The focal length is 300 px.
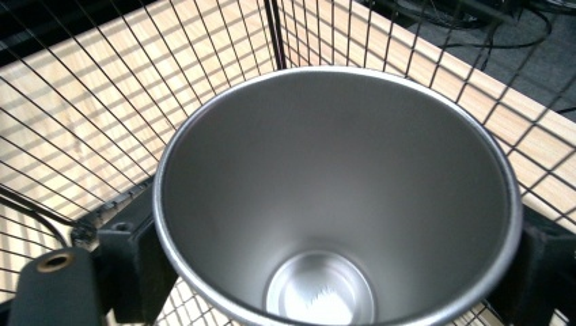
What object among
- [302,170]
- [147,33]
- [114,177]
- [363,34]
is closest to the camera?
[302,170]

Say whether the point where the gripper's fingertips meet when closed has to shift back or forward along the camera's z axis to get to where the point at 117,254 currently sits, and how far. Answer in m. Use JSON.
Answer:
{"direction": "back", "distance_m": 0.050}

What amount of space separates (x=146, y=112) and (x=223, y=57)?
0.324 feet

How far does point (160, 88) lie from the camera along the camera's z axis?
12.02 inches

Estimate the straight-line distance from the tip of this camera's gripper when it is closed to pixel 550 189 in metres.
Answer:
0.187

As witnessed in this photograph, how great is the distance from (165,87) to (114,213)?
0.467ft

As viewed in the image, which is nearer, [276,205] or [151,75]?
[276,205]

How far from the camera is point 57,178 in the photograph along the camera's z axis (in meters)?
0.257

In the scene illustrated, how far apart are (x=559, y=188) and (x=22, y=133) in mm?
461

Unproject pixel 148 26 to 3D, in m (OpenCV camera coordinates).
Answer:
(-0.178, -0.175, 0.375)

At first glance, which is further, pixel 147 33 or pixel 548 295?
pixel 147 33

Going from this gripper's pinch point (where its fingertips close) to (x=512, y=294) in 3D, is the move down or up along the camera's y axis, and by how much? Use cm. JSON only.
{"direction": "down", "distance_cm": 2.3}

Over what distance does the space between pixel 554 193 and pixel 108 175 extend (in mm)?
336

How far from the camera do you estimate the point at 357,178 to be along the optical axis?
11.6 cm

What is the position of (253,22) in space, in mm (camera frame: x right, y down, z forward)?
(-40, -166, 349)

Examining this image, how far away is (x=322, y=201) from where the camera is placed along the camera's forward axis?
0.128 m

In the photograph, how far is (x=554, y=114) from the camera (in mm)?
229

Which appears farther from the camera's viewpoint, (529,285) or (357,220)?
(357,220)

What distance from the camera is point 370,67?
0.931ft

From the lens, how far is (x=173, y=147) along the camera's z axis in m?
0.077

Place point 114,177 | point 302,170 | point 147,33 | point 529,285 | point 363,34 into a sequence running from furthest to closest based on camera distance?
point 147,33
point 363,34
point 114,177
point 302,170
point 529,285

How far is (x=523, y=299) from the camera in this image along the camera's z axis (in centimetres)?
6.3

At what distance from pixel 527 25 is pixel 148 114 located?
5.172 ft

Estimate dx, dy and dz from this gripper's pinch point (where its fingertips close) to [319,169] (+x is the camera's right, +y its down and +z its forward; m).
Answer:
(0.004, -0.004, 0.006)

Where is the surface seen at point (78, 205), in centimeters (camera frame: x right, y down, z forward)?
(-15.6, 3.2, 21.9)

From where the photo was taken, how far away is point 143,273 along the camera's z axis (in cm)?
6.5

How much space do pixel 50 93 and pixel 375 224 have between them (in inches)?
14.89
